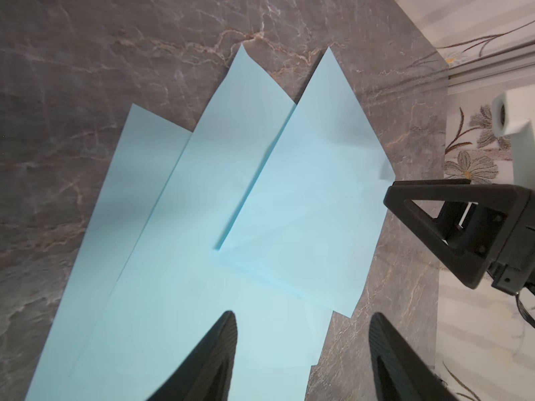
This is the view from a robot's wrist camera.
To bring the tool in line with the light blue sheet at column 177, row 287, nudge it left.
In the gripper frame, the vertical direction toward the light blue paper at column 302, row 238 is down.
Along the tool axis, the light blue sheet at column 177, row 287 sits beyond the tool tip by 3 cm.
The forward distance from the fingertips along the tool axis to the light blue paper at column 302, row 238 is 10 cm.
